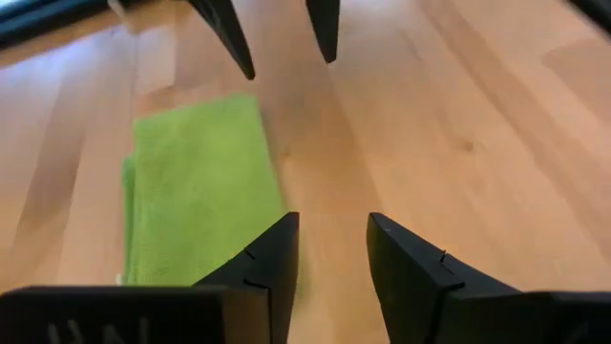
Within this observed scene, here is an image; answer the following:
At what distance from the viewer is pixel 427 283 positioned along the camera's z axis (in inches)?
2.51

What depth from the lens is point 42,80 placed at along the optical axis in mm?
360

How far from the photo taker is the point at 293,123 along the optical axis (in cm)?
24.1

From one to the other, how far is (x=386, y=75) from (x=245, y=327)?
234 millimetres

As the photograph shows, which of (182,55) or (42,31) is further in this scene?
(42,31)

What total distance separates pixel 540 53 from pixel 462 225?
0.482ft

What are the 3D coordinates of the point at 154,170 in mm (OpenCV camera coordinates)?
(-112, -3, 223)

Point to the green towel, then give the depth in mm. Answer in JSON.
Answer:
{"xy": [191, 191], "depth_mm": 208}

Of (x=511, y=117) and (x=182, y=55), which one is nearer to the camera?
(x=511, y=117)

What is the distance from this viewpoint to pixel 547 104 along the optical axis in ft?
0.653

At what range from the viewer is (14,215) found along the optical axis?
0.263 m

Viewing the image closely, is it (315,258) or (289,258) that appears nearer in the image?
(289,258)

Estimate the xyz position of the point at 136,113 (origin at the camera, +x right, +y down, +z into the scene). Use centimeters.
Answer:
(-16.4, -5.9, 29.2)

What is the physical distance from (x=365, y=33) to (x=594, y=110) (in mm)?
173

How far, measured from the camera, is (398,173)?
20.0 cm

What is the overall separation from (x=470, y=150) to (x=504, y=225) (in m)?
0.051

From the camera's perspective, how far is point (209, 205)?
0.654ft

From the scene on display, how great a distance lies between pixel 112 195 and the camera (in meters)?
0.249
